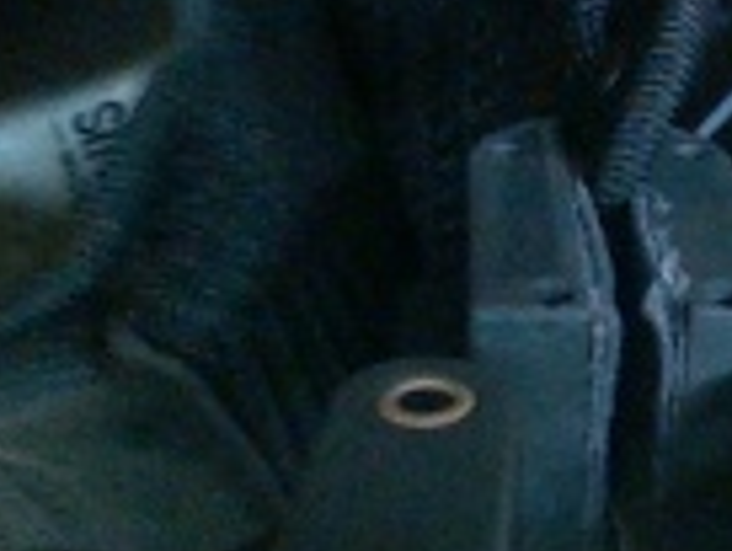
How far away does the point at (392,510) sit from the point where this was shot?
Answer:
6.6 centimeters
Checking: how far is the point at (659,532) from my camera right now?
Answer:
8.4 centimeters
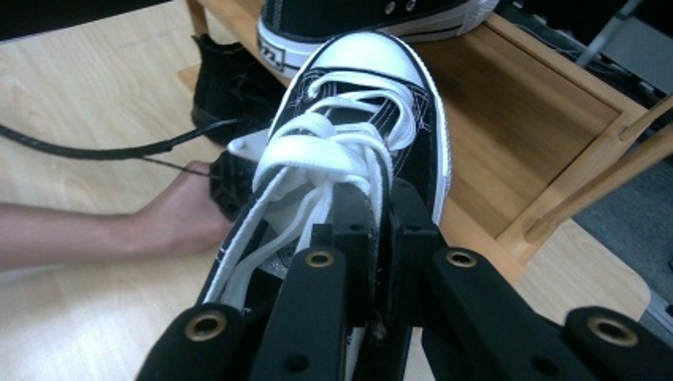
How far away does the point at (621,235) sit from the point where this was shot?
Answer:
117.9 centimeters
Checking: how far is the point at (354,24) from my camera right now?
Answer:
23.1 centimeters
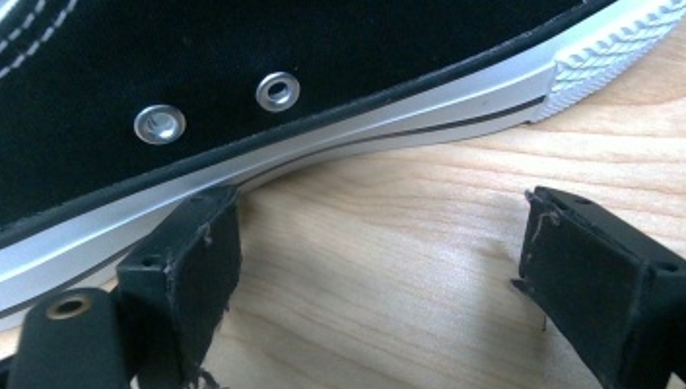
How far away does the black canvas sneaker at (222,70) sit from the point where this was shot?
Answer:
7.2 centimeters
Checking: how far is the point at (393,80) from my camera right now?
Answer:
9.0 centimeters
